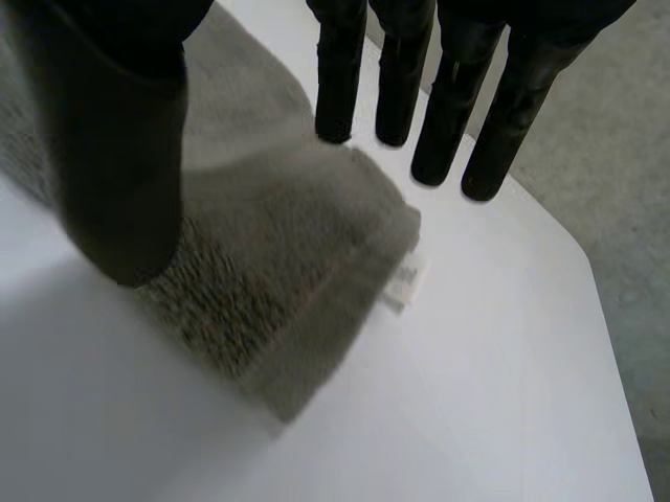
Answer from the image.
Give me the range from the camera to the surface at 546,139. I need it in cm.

~59.9 cm

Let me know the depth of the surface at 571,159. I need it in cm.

~59.7 cm

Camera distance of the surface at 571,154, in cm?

~59.4 cm

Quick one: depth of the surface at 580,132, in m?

~0.578 m

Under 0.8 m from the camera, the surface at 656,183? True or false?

true

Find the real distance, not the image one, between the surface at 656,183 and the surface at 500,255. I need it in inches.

~14.0 in

